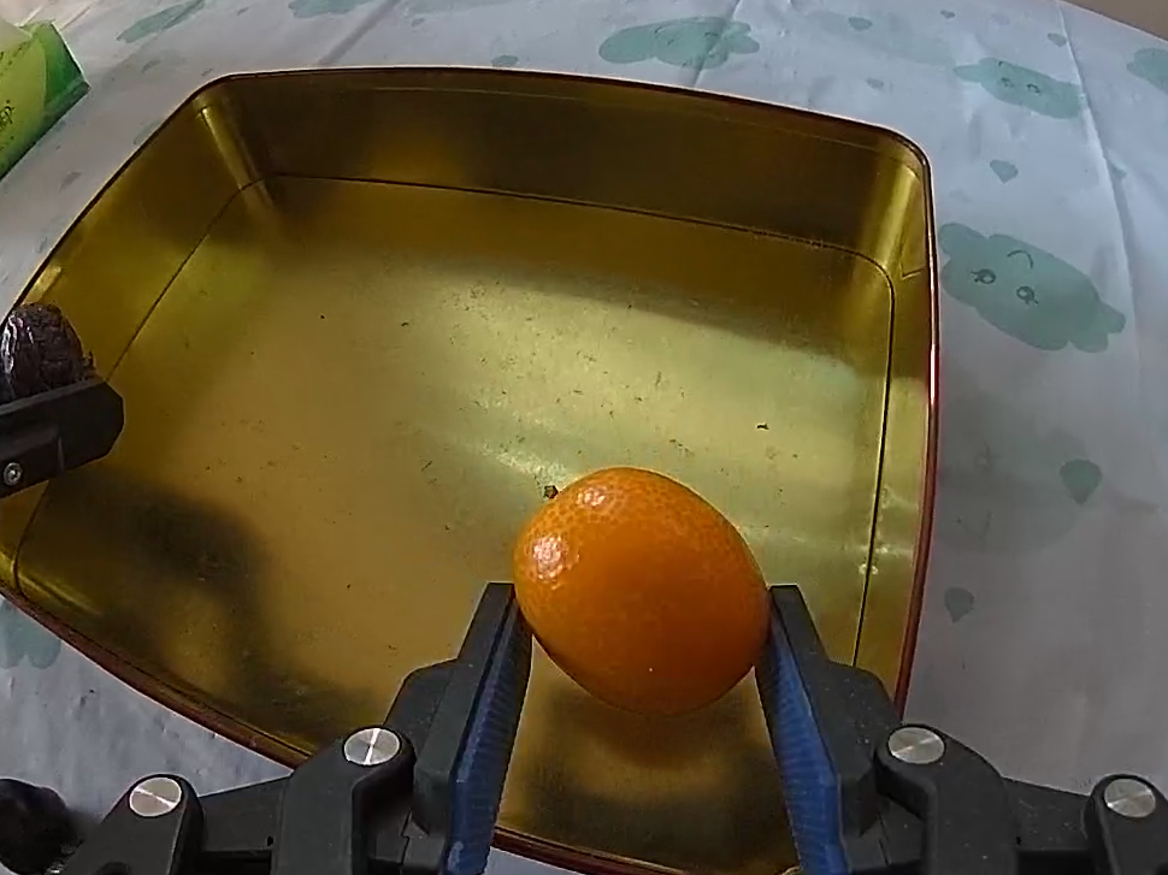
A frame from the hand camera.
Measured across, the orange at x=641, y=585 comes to 0.038 m.
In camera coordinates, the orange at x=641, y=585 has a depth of 0.100 m.
